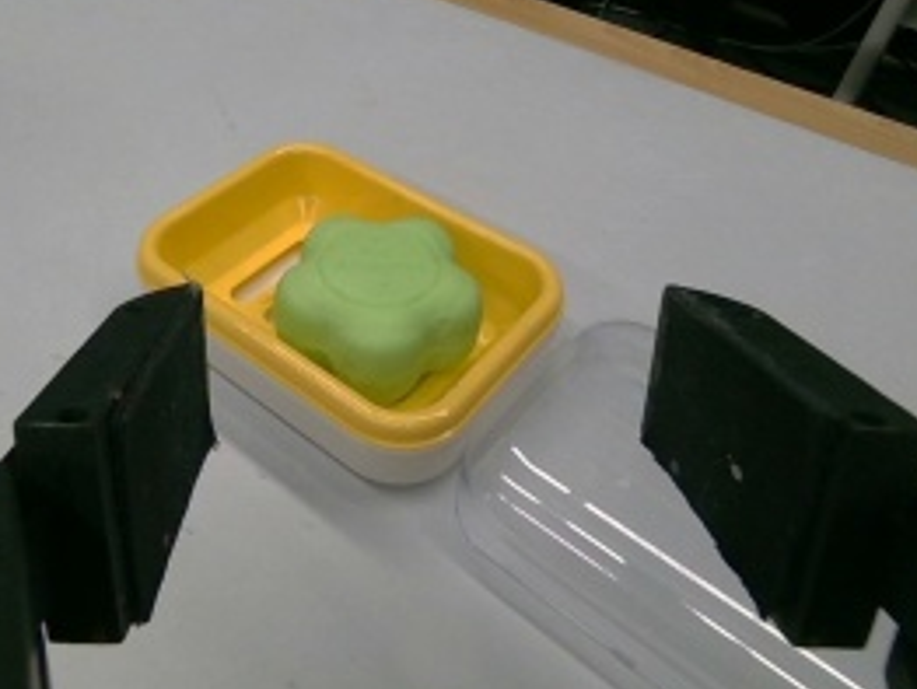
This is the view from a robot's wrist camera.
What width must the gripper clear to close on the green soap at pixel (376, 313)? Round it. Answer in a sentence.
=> The span of the green soap at pixel (376, 313) from edge to edge is 6 cm.
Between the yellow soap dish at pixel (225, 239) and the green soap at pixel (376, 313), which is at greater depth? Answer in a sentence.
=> Of the pair the yellow soap dish at pixel (225, 239) and the green soap at pixel (376, 313), the one farther out is the yellow soap dish.
